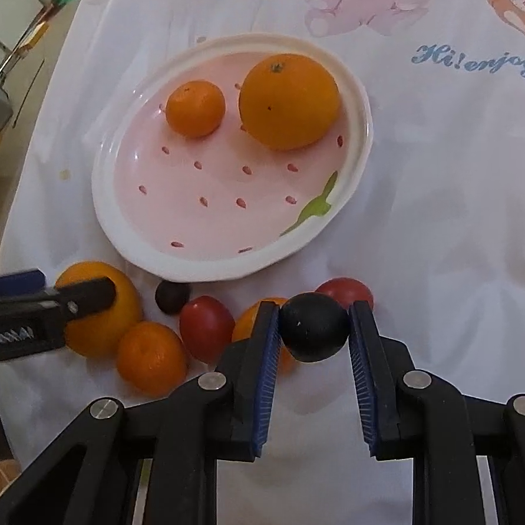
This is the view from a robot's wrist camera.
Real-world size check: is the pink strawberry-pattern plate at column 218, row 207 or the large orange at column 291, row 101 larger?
the pink strawberry-pattern plate
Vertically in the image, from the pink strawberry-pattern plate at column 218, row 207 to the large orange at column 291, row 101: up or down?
up
